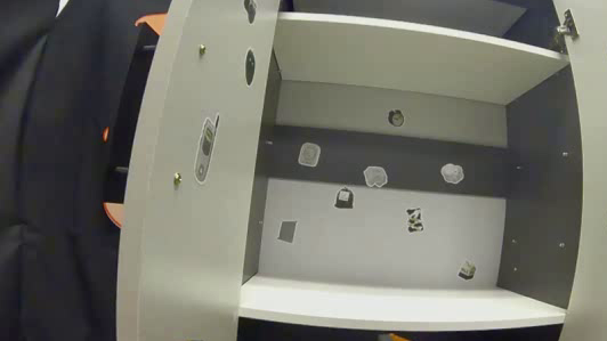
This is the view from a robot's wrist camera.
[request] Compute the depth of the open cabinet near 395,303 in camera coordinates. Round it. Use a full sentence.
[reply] The depth of the open cabinet near 395,303 is 50 centimeters.
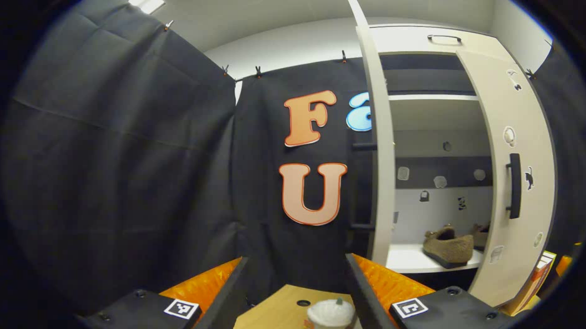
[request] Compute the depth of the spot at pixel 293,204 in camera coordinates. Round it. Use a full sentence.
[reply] The depth of the spot at pixel 293,204 is 97 centimeters.
